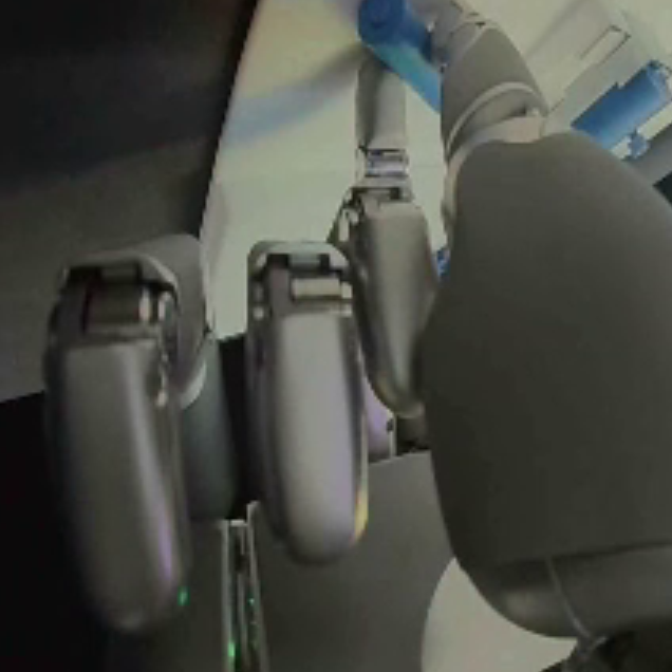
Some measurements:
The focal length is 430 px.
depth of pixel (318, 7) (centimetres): 9.4
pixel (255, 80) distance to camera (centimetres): 11.1
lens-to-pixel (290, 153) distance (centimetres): 15.0
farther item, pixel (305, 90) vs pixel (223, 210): pixel (223, 210)
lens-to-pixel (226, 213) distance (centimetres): 17.7
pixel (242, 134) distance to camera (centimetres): 13.2
